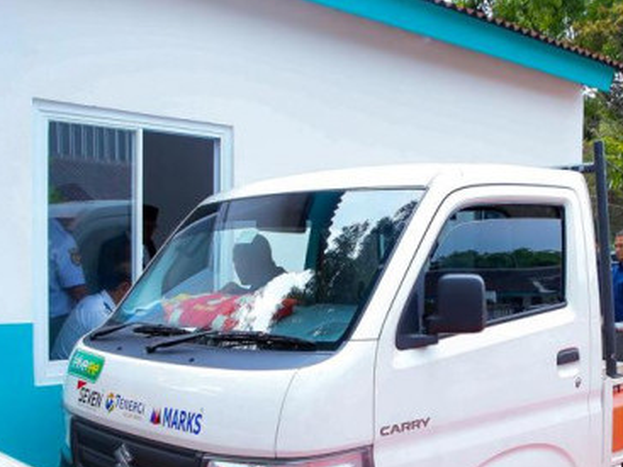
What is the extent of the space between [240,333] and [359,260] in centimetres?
54

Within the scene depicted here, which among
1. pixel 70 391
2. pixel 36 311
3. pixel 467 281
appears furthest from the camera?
pixel 36 311

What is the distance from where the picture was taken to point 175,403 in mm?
2976

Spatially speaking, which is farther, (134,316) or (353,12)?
(353,12)

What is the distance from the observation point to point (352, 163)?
6.60 meters

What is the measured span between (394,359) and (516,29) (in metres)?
5.46

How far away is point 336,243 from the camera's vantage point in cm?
340

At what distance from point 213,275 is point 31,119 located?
1823 mm

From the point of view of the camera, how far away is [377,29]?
267 inches

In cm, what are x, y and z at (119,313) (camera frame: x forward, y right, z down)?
(399, -90, 38)

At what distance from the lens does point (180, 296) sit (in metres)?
3.81

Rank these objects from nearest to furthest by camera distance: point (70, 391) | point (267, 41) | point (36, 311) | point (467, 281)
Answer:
point (467, 281) < point (70, 391) < point (36, 311) < point (267, 41)

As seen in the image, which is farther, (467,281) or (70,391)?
(70,391)

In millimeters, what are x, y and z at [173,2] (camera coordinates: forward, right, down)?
(5607, -878, -1486)

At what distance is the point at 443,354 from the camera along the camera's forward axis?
3061mm

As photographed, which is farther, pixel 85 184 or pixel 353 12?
pixel 353 12

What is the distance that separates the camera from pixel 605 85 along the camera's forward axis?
875 cm

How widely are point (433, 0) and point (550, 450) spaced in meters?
4.42

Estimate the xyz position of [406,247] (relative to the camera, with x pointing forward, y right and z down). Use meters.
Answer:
(3.15, 0.37, 0.05)

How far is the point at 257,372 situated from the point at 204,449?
32 centimetres

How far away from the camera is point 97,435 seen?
3404 mm

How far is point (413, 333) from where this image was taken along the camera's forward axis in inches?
118

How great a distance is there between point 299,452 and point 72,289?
9.98 feet
